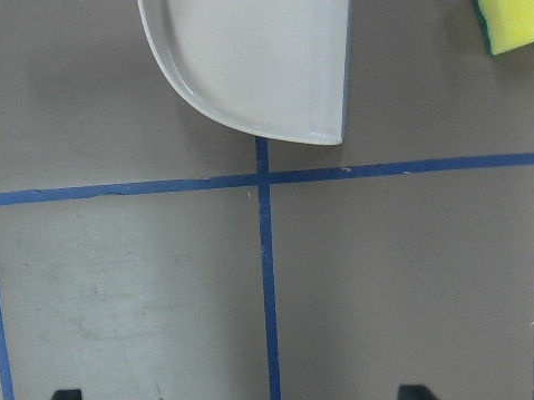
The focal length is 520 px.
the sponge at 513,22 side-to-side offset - right by 22.0 cm
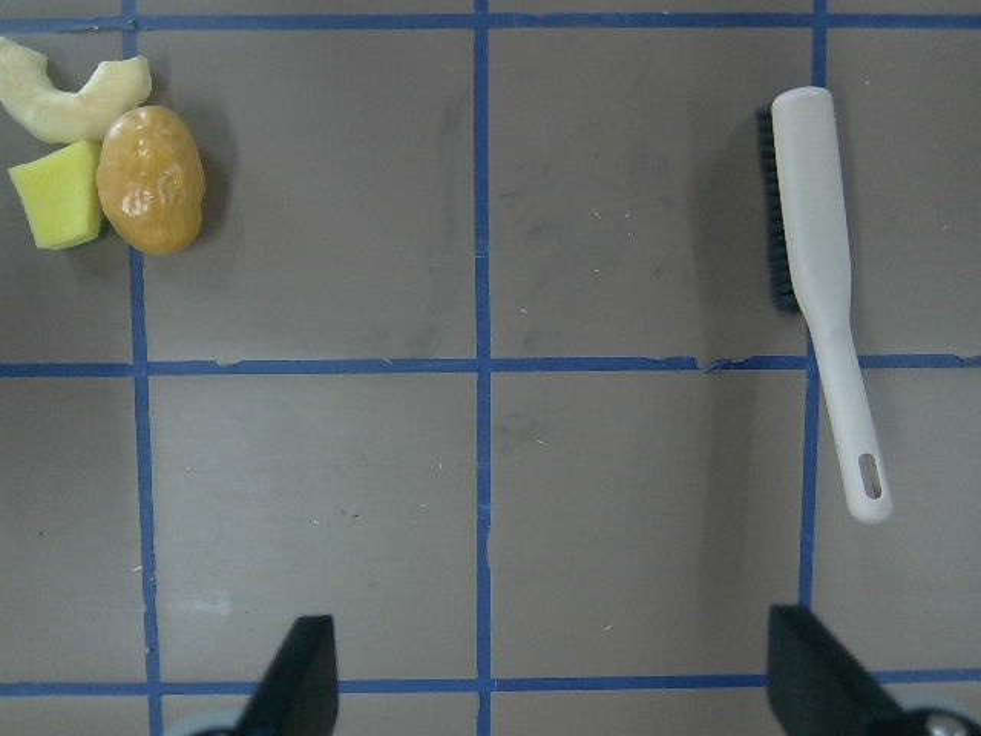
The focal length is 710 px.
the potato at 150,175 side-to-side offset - left by 23.1 cm
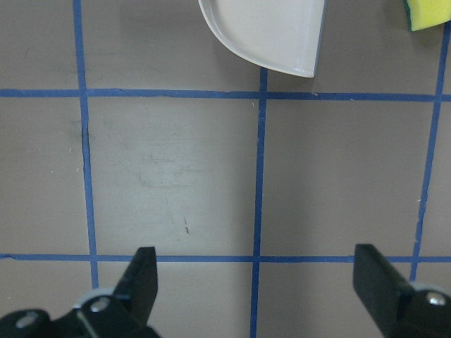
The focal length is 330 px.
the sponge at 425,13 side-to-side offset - right by 22.0 cm
